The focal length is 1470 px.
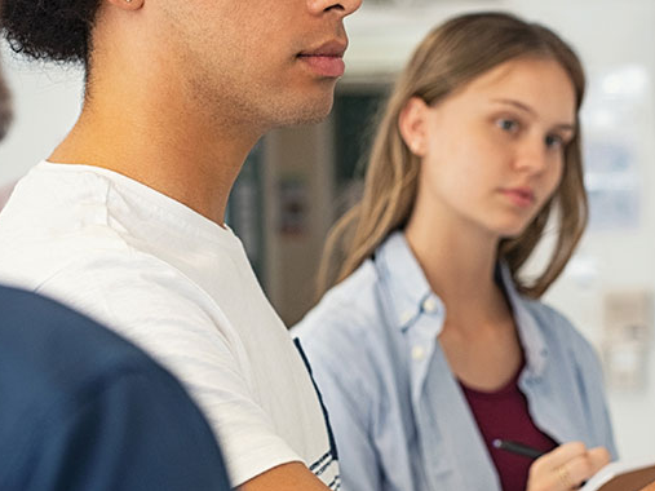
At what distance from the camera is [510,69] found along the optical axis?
229 cm

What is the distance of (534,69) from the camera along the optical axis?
2.29 m

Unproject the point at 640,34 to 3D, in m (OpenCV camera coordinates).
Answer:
(1.02, -0.69, 4.72)

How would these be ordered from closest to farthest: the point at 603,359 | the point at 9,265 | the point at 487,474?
the point at 9,265, the point at 487,474, the point at 603,359

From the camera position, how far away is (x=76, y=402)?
0.46m

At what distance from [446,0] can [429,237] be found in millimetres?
2867

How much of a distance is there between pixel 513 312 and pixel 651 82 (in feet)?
8.57

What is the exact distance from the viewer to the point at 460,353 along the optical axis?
2.17 metres

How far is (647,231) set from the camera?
4.73 meters

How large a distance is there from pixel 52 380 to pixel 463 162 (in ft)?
5.94

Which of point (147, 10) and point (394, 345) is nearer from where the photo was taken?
point (147, 10)

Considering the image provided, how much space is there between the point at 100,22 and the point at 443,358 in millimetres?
995

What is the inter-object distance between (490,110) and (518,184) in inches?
4.9

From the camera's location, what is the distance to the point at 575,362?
2.26m

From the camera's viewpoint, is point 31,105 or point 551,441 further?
point 31,105

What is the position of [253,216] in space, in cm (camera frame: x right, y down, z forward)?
(-27, -11, 541)

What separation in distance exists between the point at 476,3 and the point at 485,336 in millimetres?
2890

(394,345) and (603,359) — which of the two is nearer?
(394,345)

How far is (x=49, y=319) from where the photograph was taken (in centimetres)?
48

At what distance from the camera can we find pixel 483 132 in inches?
88.3

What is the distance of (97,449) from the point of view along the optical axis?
46cm

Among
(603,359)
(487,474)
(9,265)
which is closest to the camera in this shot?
(9,265)

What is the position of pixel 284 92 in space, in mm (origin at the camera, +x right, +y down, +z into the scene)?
(-33, -121, 1163)
